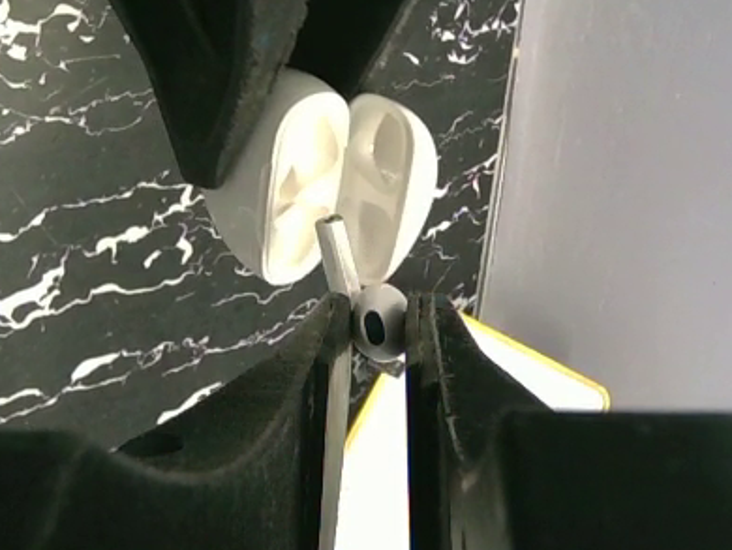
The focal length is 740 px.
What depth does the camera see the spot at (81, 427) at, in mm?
420 millimetres
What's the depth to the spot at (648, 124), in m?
0.561 metres
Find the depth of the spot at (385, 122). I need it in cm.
15.6 centimetres
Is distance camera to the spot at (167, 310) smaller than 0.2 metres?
no
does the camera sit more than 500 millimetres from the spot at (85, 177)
no
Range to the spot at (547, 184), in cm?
64.3 centimetres
